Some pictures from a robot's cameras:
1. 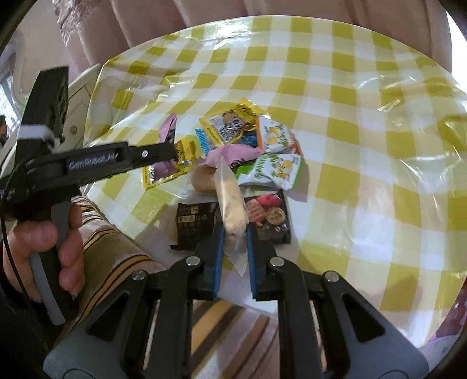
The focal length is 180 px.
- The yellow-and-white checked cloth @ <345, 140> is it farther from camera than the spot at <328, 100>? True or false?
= False.
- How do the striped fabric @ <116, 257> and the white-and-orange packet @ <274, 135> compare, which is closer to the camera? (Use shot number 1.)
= striped fabric
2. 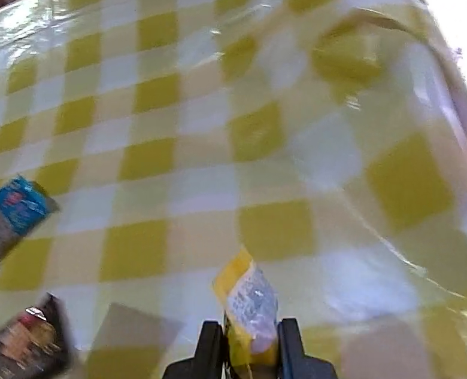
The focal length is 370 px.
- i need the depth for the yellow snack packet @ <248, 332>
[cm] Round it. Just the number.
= 10
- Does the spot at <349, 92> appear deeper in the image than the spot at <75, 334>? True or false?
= True.
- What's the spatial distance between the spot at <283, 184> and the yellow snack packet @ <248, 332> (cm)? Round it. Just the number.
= 21
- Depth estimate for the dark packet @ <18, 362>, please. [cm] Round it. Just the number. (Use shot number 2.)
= 20
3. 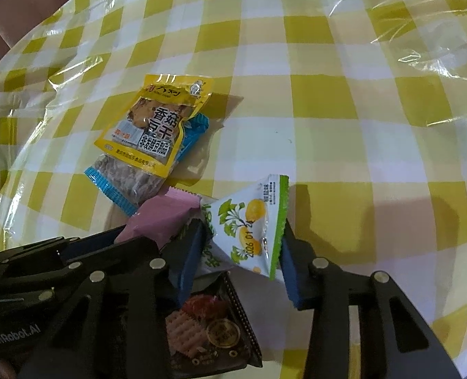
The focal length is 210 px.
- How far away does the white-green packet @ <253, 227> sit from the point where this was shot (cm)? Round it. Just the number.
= 10
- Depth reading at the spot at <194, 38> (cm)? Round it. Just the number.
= 22
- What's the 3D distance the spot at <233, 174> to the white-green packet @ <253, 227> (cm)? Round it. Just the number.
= 6
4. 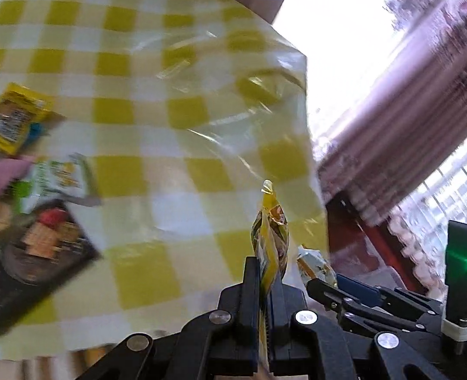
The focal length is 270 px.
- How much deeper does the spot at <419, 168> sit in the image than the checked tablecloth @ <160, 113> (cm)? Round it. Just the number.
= 93
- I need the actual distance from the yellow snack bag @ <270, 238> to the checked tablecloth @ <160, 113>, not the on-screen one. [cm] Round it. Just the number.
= 30
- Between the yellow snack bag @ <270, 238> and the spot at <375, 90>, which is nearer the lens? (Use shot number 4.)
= yellow snack bag @ <270, 238>
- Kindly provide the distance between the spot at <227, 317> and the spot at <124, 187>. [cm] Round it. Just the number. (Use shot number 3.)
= 11
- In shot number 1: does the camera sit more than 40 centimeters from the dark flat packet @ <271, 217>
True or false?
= False.
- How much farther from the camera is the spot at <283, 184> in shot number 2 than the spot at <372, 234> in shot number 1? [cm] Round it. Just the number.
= 15
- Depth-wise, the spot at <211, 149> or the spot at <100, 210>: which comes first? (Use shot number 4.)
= spot at <100, 210>
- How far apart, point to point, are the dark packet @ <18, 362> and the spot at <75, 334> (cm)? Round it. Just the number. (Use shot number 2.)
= 5
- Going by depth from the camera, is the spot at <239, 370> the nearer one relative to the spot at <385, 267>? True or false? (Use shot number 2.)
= True.
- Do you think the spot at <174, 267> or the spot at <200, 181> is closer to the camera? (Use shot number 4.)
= spot at <174, 267>
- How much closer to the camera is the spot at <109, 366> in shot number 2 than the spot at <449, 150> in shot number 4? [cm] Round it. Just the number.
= 92
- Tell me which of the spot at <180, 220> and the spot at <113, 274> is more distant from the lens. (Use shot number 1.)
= spot at <180, 220>
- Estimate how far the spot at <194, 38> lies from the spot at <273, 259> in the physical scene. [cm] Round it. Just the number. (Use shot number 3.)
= 27
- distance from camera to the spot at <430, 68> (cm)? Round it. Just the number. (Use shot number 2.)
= 22
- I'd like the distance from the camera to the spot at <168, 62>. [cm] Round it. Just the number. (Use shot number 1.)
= 44
